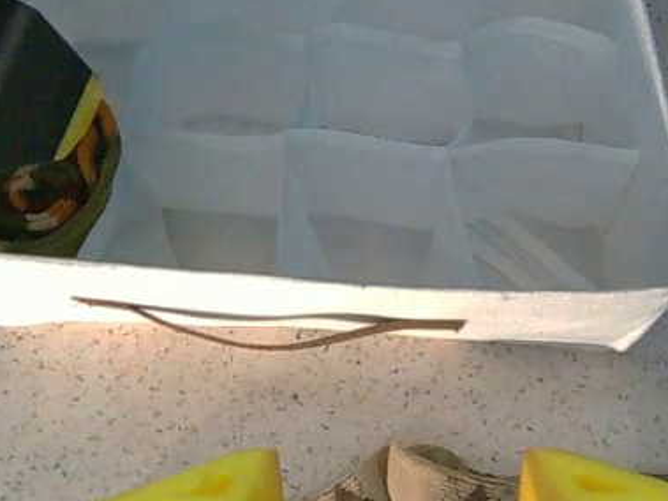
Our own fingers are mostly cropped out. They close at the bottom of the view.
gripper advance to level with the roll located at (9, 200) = 19.1 centimeters
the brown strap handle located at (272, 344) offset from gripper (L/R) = 6.2 centimeters to the left
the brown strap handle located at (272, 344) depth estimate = 34.7 centimeters
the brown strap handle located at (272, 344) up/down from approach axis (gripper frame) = 13.4 centimeters down
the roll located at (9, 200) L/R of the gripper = left
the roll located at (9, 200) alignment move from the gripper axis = 16.0 centimeters to the left and 4.3 centimeters down
